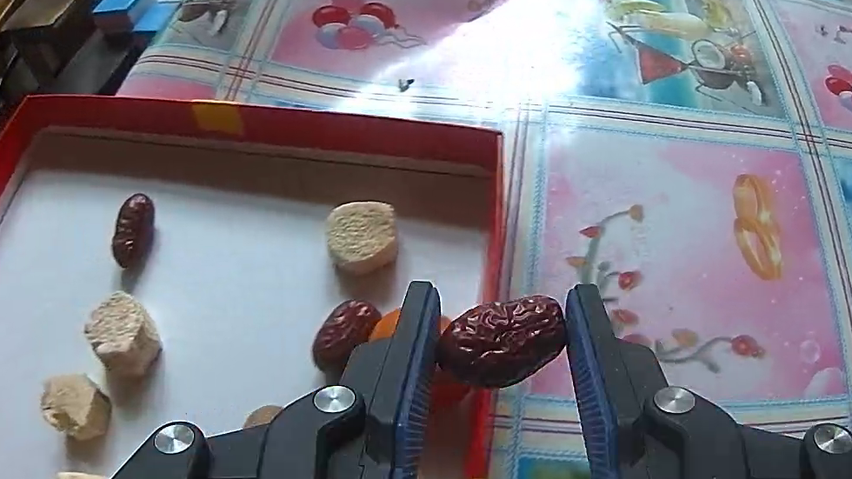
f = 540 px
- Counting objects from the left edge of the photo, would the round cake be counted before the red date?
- Yes.
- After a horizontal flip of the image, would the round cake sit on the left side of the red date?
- No.
